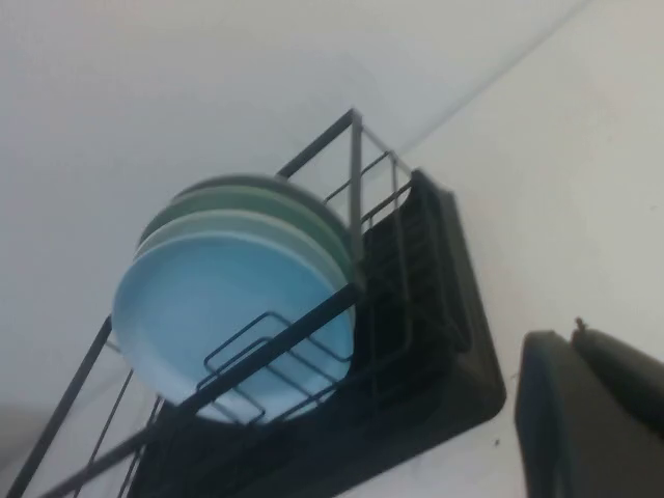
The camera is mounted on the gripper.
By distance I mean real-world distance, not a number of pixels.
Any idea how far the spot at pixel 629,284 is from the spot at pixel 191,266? Somewhere around 11.6 in.
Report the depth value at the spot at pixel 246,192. 19.3 in, roughly.
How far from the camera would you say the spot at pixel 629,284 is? Depth: 14.6 in.
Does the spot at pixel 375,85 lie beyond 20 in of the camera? Yes.
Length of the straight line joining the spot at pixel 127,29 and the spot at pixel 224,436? I get 17.0 in.
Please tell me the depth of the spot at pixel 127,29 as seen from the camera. The spot at pixel 127,29 sits about 26.2 in away.
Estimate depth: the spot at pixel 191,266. Close to 18.5 in.
